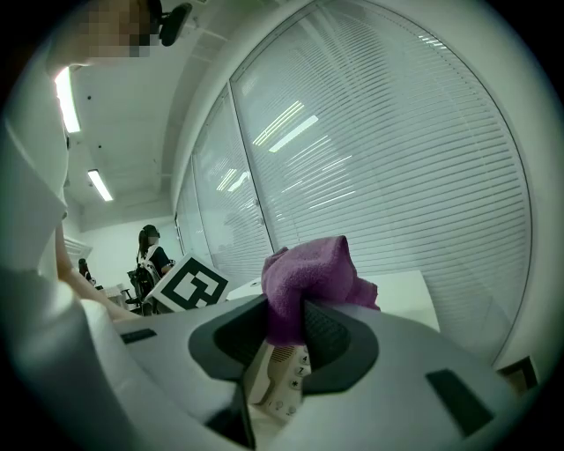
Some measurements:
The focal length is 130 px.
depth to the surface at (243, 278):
100.7 centimeters
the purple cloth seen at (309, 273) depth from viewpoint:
9.0 centimeters
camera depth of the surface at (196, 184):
145.8 centimeters
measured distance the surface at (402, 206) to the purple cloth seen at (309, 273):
43.2 centimeters
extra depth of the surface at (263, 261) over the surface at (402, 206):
46.2 centimeters
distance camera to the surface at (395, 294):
26.7 centimeters
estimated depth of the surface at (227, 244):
107.7 centimeters
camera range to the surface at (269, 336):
9.2 centimeters
